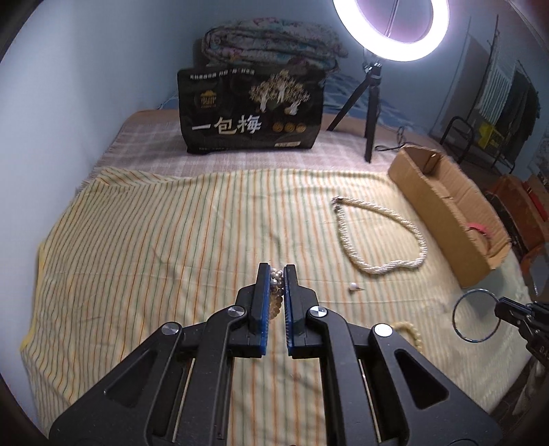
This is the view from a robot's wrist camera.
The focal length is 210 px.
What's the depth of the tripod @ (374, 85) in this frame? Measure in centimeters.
Estimated at 31.5 cm.
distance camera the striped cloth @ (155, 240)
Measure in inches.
Roughly 8.3 in from the viewpoint.
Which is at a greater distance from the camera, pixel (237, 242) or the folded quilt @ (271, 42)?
That's the folded quilt @ (271, 42).
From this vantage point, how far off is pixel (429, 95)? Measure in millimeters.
I'd say 1377 mm.
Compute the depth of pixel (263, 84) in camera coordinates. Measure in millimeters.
278 mm, roughly.
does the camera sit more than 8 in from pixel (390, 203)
yes
